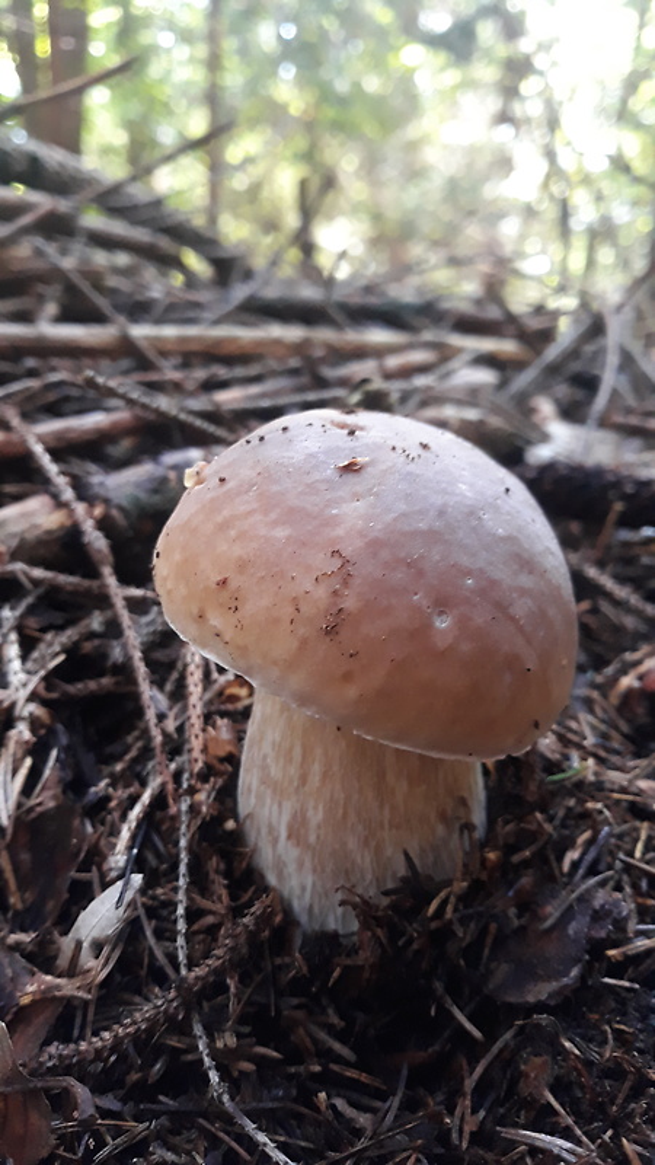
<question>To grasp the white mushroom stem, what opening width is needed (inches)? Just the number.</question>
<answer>2</answer>
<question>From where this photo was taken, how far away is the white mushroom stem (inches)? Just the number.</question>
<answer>7</answer>
